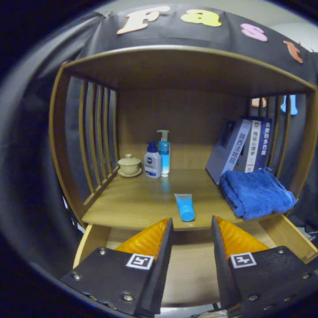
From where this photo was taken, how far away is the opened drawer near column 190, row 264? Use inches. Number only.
10.1
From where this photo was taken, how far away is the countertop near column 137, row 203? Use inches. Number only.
14.1
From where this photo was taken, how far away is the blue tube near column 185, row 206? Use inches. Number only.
11.5
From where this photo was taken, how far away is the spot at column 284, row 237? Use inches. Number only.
8.3
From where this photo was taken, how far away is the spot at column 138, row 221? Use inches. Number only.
11.3
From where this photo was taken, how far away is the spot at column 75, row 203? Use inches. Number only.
10.7
